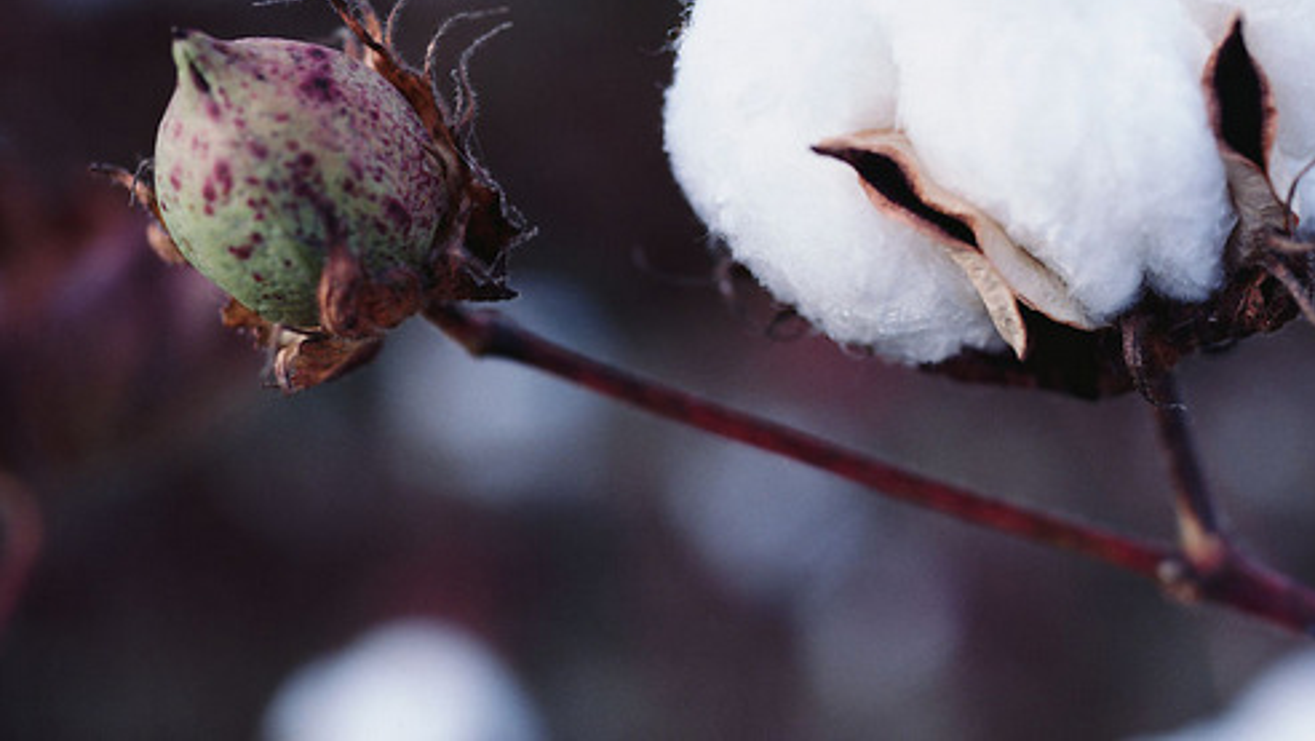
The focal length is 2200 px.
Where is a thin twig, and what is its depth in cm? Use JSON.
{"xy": [792, 440], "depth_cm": 21.7}
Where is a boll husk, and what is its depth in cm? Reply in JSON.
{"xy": [324, 188], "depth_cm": 19.1}
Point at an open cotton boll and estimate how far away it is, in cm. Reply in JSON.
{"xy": [789, 102], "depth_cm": 18.9}
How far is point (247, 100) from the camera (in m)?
0.187
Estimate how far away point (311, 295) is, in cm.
19.5
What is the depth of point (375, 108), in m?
0.195
